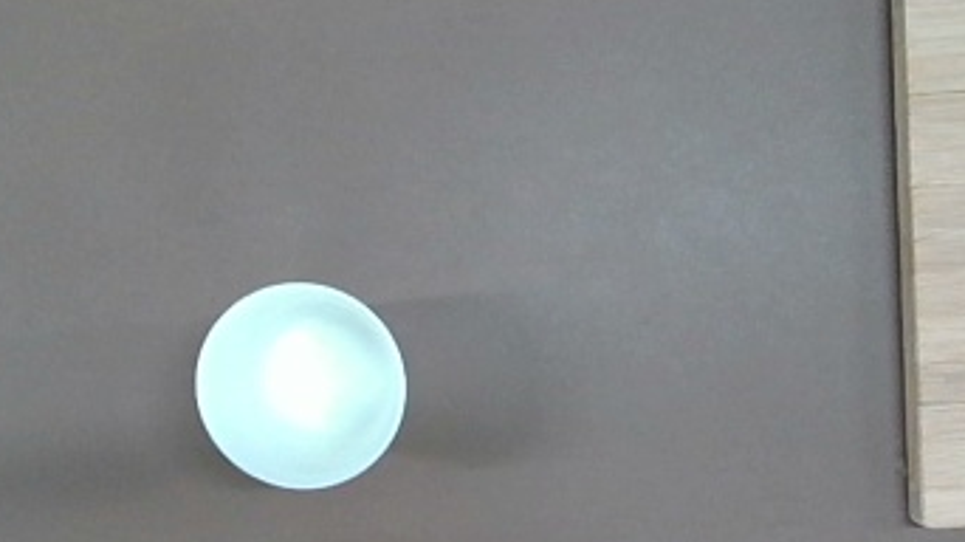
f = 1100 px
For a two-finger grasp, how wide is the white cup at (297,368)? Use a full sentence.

The estimated width of the white cup at (297,368) is 7.7 cm.

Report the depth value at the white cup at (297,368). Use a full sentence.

The depth of the white cup at (297,368) is 43.7 cm.

